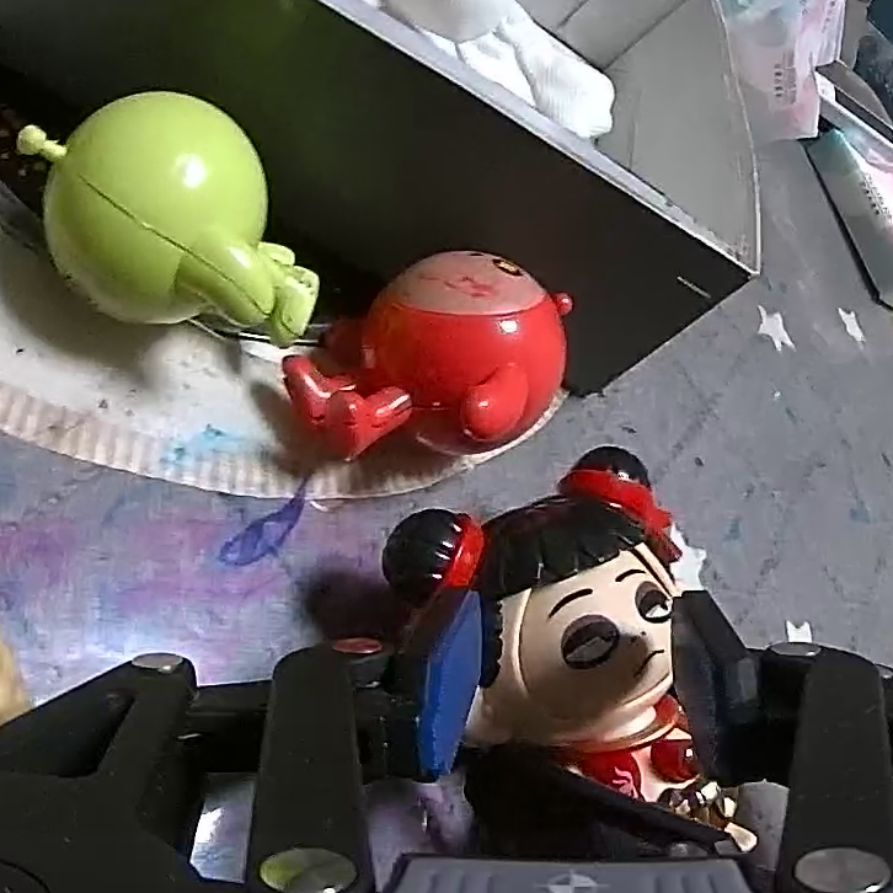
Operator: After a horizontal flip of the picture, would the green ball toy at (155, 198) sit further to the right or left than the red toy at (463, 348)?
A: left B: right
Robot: B
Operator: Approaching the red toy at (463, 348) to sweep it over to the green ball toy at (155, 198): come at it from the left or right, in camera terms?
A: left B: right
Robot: B
